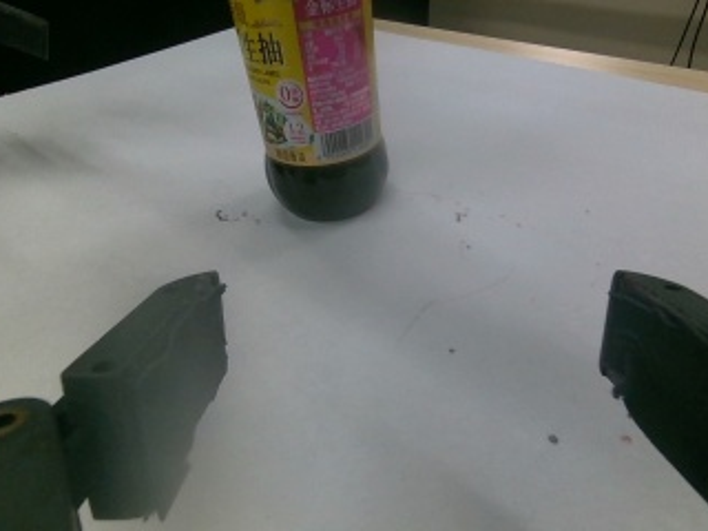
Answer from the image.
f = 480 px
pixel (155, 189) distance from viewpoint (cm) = 30
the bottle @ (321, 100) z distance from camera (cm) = 21
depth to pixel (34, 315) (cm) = 22
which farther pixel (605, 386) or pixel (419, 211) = pixel (419, 211)
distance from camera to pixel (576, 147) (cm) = 28
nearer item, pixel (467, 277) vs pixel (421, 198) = pixel (467, 277)
